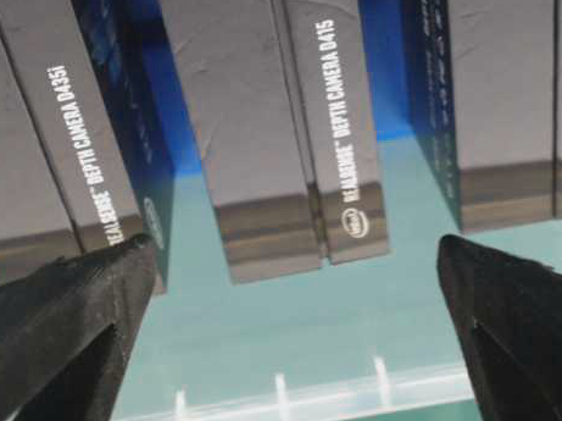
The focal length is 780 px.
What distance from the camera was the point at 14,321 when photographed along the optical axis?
0.386 ft

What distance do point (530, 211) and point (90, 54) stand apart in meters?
0.148

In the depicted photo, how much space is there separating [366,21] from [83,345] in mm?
218

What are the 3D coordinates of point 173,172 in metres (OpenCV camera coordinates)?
(-0.046, -0.016, 0.341)

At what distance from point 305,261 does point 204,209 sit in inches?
4.05

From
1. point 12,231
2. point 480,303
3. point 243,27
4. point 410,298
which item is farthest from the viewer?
point 410,298

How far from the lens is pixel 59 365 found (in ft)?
0.423

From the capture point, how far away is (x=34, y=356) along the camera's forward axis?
0.121m

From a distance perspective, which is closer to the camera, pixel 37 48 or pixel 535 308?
pixel 535 308

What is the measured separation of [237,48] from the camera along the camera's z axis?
8.94 inches

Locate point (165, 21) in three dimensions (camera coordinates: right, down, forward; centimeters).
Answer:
(-3.2, -5.3, 22.3)

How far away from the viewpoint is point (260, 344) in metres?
0.296

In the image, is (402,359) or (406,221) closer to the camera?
(402,359)

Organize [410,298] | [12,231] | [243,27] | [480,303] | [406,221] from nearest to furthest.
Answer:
1. [480,303]
2. [243,27]
3. [12,231]
4. [410,298]
5. [406,221]

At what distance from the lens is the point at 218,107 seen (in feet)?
0.773

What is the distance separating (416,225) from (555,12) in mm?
121

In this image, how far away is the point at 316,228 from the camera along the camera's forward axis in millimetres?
263

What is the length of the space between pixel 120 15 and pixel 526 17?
0.466 ft

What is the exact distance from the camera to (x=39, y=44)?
0.735 feet

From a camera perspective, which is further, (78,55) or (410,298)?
(410,298)

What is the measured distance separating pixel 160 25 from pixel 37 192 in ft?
0.334

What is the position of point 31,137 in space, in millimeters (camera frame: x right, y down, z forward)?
(-74, -22, 237)

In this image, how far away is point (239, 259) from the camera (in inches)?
10.32
